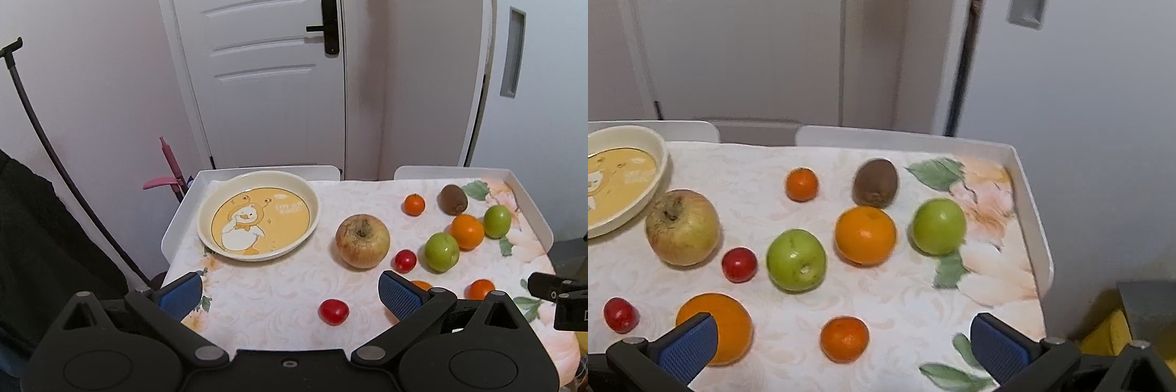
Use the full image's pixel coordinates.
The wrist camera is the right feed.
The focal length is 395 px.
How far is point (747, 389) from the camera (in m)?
0.286
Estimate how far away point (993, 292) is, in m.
0.351
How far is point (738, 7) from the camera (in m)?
1.129
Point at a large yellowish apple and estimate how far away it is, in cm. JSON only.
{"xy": [682, 226], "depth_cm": 32.7}
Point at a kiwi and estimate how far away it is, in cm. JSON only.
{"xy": [876, 182], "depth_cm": 40.8}
